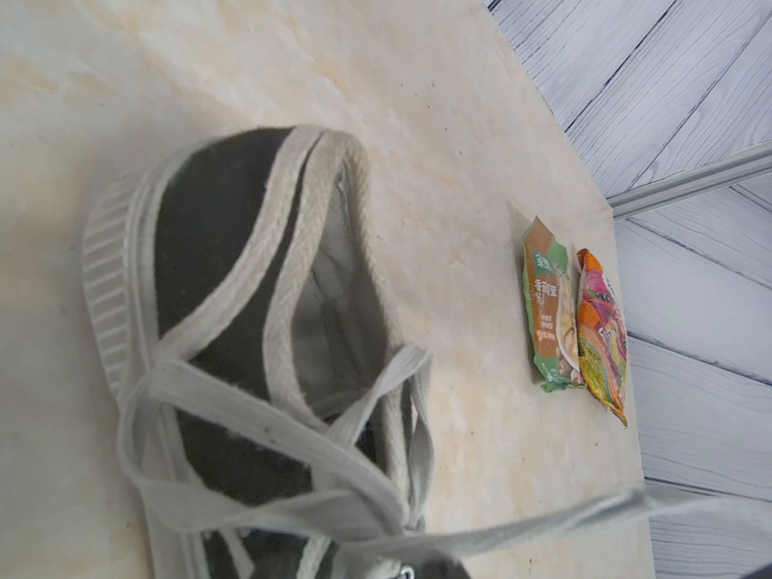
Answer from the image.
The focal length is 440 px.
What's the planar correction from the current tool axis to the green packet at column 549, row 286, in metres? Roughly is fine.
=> Right 0.19 m, down 0.08 m.
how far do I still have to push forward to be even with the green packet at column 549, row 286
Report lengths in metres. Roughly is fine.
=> Around 0.32 m.
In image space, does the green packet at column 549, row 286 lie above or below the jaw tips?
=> Above.
